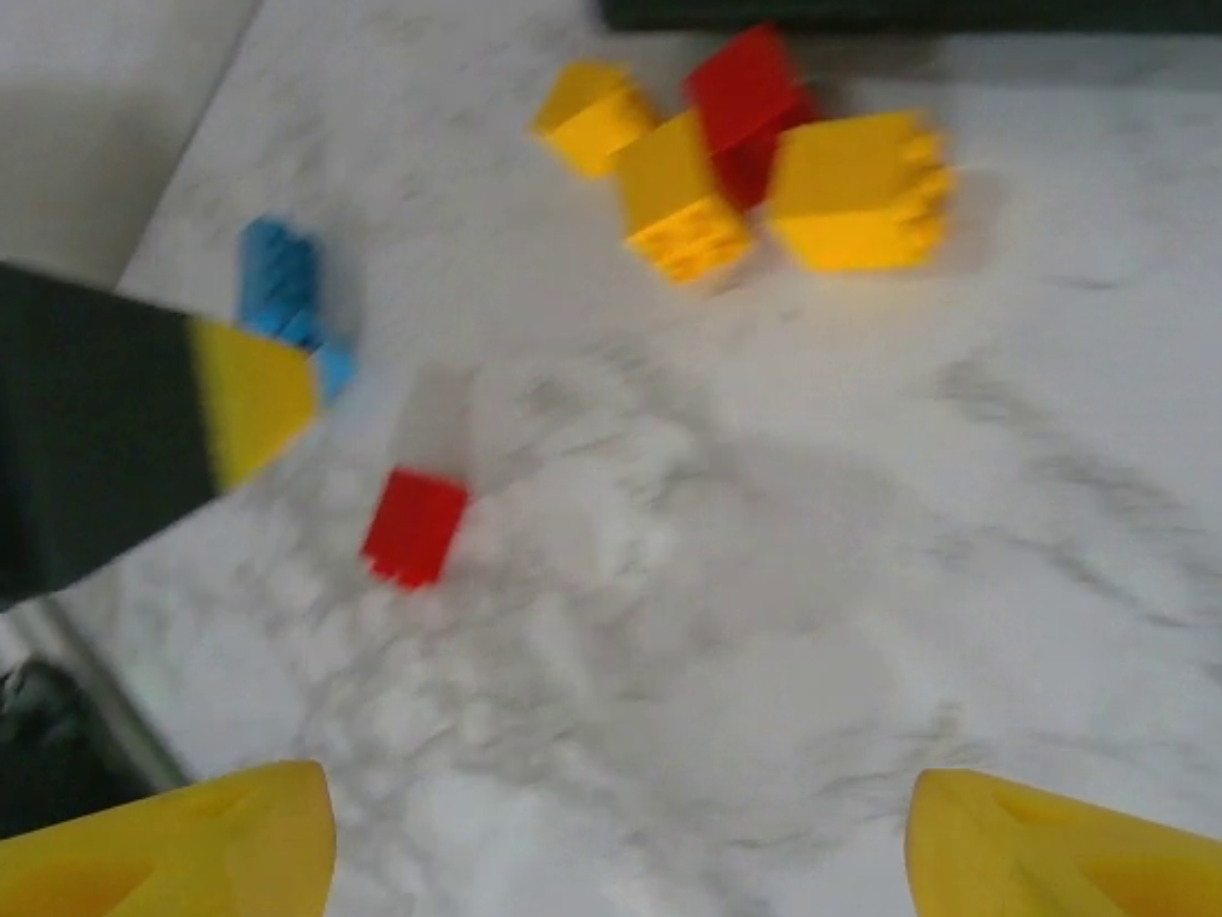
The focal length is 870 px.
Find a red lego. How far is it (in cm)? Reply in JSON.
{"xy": [744, 91], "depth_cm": 27.4}
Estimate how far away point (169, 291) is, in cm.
53.2
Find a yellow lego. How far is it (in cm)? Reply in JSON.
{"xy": [860, 191], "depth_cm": 23.9}
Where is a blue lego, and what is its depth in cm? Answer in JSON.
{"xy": [277, 306], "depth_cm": 40.5}
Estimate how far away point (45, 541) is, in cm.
15.6
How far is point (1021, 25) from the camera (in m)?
0.232
